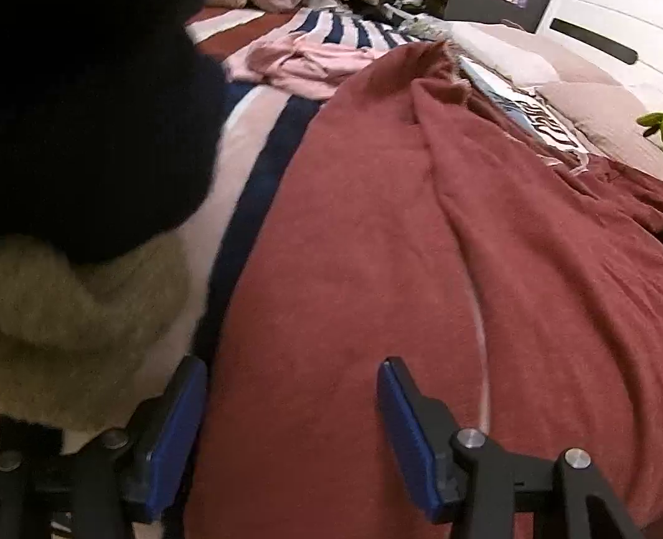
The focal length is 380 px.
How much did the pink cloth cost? I can't tell the price of the pink cloth from a photo.
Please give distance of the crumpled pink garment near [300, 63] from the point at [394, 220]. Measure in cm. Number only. 27.1
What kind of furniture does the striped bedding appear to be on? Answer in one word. Bed
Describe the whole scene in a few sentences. A gripper with two blue-padded jaws is over a large piece of reddish fabric spread on striped bedding. A crumpled pink cloth lies farther back, and pale cushions are at the upper right. Dark and tan fuzzy material fills the left side of the view.
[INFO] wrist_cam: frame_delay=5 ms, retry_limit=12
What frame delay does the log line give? The log line gives a frame delay of 5 ms.
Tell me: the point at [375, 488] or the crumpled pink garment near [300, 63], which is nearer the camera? point at [375, 488]
